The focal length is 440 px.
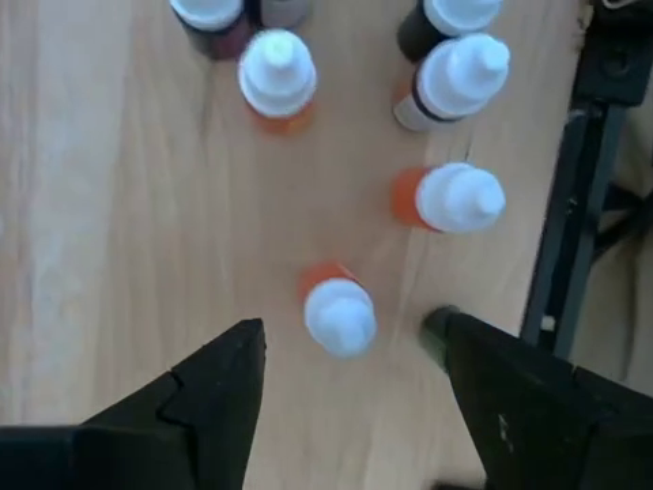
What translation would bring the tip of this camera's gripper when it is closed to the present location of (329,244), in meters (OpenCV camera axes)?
(-0.005, -0.021, 0.033)

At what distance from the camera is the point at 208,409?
0.214 feet

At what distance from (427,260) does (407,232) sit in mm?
12

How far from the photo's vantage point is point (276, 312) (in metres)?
0.144

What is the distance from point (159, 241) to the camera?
13.6 cm

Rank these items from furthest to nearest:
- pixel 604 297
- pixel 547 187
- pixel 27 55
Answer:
pixel 604 297
pixel 547 187
pixel 27 55

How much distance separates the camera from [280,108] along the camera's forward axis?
0.103 metres

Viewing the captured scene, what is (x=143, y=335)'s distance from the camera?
0.140 meters

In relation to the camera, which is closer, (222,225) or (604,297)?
(222,225)

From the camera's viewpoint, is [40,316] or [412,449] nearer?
[40,316]

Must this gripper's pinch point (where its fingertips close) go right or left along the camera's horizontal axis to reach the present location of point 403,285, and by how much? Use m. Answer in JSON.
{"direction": "right", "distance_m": 0.019}

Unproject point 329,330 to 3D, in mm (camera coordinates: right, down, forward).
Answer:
(1, 21, 109)

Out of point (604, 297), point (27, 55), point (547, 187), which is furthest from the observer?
point (604, 297)

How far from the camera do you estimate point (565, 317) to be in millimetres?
157

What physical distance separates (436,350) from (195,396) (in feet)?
0.336

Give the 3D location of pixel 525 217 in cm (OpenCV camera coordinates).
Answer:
(6.6, -0.9, 14.9)

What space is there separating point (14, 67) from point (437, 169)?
0.124 metres

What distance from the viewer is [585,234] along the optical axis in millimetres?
154

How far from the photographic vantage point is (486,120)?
14.3cm

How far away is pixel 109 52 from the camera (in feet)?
0.416

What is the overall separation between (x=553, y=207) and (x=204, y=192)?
0.115 meters

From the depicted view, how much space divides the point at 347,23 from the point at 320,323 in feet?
0.294

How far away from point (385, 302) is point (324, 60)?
0.260 feet

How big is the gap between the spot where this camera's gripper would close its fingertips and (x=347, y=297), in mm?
7

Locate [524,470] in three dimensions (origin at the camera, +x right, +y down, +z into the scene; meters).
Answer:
(0.034, 0.038, 0.075)

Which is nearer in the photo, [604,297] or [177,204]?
[177,204]

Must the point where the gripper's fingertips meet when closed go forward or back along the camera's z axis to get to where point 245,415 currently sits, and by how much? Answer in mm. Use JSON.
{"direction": "back", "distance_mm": 24}
